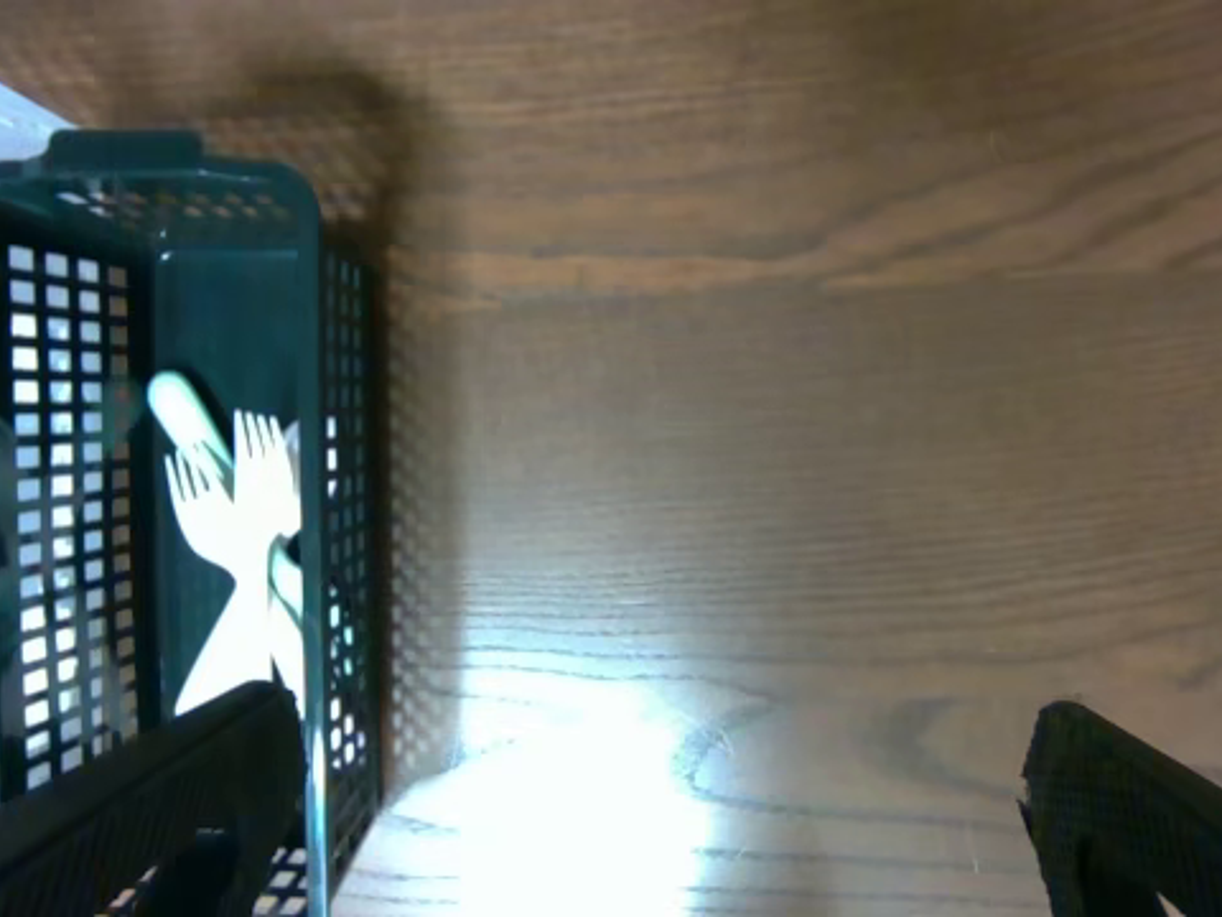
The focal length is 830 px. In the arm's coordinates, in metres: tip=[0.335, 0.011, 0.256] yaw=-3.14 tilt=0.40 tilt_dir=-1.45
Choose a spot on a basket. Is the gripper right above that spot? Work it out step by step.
Basket: at (151, 263)
Where the gripper would land: (690, 517)
Error right in the picture ≈ -0.238 m
Error up in the picture ≈ 0.109 m
Picture right, in the arm's axes = (cos(yaw), sin(yaw)) = (cos(-3.14), sin(-3.14)) = (-1.000, -0.002)
Picture up, in the arm's axes = (-sin(yaw), cos(yaw)) = (0.002, -1.000)
Move = error right · picture right + error up · picture up = -0.238 · (-1.000, -0.002) + 0.109 · (0.002, -1.000) = (0.238, -0.109) m
Target = tip + move = (0.335, 0.011) + (0.238, -0.109) = (0.573, -0.098) m
Length of the move = √(0.238² + (-0.109)²) = 0.262 m
Lined up (within 0.02 m)? 0.262 ≥ 0.02, so no
